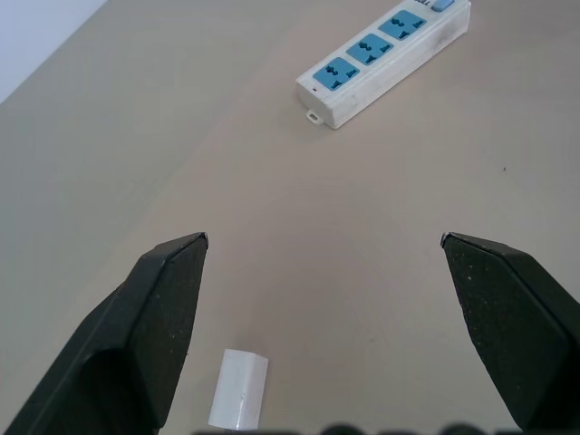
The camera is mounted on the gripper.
Which of pixel x=168, y=404 and pixel x=451, y=169 is at the greater distance from the camera? Answer: pixel x=451, y=169
Tell me how far into the scene pixel x=288, y=141 sits, measured from the camera. Answer: 34.8 cm
So how far is pixel x=178, y=166 from pixel x=407, y=145? Answer: 22.9 cm
